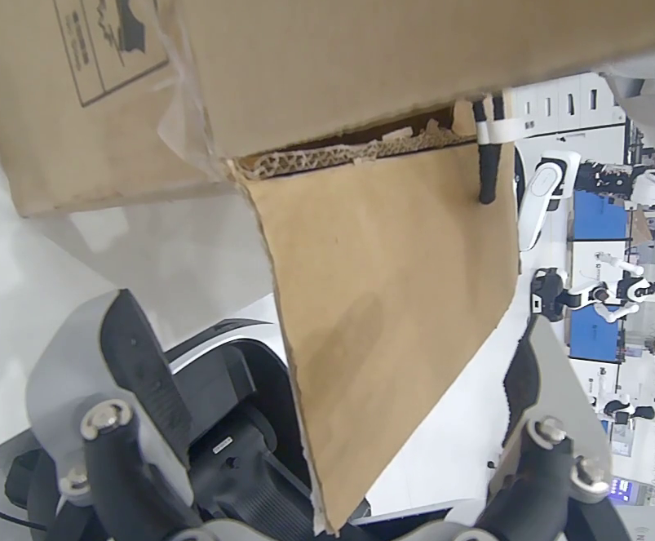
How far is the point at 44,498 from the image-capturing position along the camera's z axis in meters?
0.515

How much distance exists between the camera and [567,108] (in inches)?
103.87

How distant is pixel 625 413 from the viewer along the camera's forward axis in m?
5.404

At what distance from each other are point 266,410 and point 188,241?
602 mm

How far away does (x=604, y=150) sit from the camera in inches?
100.09

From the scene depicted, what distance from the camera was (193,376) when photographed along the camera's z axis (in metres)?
0.680

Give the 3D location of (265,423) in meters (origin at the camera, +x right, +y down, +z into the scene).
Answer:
(-0.130, 0.324, 0.801)

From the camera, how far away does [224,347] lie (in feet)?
2.399

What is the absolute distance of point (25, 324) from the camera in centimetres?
19.6

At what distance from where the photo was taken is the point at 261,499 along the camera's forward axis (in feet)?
2.330

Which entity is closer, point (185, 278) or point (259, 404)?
point (185, 278)

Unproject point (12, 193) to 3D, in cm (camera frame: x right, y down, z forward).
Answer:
(-15.5, -3.8, 19.2)

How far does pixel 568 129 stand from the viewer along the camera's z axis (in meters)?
2.652

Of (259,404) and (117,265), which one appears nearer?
(117,265)

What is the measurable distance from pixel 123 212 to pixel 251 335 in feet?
1.737

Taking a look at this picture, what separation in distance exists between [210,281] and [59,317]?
102 millimetres

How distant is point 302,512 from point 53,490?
0.429 m

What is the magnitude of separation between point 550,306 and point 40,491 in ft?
16.436

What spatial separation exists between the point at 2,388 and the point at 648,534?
51.8 centimetres

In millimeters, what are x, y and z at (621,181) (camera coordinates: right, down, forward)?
(1438, -438, 1858)
